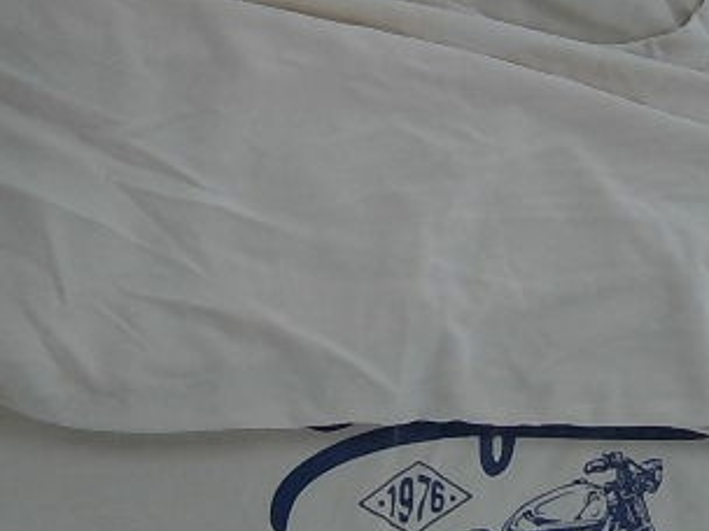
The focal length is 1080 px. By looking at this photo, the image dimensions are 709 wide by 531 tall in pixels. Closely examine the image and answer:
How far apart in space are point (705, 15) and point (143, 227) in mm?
229

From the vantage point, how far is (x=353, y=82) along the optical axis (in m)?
0.33

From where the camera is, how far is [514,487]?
0.35 metres

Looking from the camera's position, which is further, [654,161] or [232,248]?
[654,161]

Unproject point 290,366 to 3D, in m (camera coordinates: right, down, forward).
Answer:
(-0.018, 0.029, 0.317)

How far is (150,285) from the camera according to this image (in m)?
0.30

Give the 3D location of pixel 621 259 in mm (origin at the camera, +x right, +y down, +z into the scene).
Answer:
(92, -2, 369)

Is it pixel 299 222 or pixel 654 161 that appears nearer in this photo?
pixel 299 222

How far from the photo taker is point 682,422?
37.4cm

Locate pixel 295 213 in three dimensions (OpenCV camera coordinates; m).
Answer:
(-0.017, -0.015, 0.321)

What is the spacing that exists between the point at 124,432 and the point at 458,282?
0.11 meters

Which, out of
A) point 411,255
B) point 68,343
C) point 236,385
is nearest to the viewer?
point 68,343

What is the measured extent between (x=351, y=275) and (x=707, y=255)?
0.14 metres

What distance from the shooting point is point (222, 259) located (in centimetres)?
31.0

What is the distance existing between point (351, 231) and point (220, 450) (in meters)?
0.07

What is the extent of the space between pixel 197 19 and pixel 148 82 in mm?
24

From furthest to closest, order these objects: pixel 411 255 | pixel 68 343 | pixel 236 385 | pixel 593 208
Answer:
pixel 593 208 → pixel 411 255 → pixel 236 385 → pixel 68 343

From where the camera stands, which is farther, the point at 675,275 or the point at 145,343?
the point at 675,275

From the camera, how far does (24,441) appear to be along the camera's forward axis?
11.51 inches

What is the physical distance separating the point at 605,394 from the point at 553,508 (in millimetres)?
42

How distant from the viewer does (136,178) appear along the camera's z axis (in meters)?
0.30

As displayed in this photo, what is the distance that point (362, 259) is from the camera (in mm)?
329

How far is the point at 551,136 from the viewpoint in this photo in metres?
0.36
